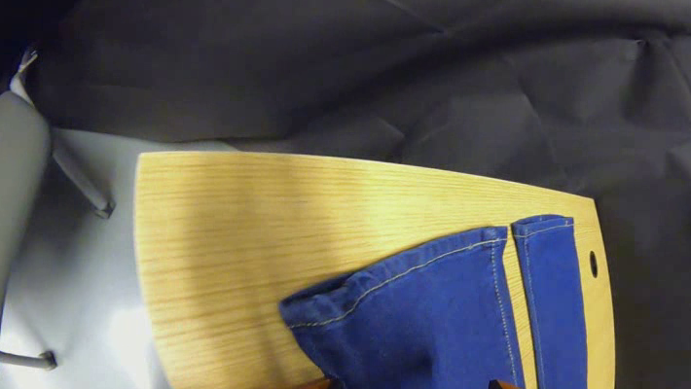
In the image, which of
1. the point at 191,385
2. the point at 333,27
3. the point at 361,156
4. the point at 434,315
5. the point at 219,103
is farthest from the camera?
the point at 361,156

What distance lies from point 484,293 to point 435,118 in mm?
646

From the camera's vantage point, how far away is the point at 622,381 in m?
0.419

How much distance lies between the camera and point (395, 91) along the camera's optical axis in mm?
723

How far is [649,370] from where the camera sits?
35.7cm

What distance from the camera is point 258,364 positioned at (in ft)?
0.393

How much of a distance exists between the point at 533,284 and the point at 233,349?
0.982 ft

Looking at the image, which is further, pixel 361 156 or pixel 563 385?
pixel 361 156

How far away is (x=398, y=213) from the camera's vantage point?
0.200 metres

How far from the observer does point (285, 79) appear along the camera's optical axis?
0.619 m

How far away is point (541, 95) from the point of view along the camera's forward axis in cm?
60.3

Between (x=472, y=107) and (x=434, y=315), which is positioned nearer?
(x=434, y=315)

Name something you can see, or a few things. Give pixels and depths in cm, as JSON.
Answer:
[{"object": "wooden table", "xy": [222, 229], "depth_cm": 13.8}]

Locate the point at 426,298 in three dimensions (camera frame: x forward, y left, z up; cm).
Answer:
(18.1, -5.0, -7.4)

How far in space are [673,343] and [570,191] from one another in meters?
0.530

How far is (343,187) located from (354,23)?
1.453 ft

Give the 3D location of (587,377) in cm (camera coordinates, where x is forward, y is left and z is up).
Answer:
(32.2, -40.7, -34.5)

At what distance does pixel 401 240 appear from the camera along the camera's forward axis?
193 mm
